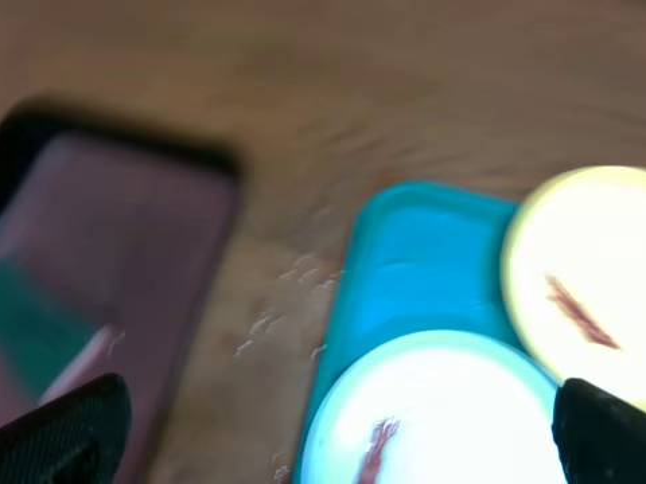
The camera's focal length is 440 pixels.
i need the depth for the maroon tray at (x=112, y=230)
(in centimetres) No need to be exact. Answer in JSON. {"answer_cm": 34}
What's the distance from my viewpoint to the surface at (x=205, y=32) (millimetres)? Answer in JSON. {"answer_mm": 419}
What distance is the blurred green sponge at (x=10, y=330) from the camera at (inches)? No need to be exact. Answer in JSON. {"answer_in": 12}
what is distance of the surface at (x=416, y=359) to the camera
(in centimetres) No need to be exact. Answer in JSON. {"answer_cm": 31}
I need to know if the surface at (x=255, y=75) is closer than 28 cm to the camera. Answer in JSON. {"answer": false}
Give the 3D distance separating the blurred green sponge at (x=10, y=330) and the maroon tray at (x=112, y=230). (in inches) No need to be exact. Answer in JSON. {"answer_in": 4}
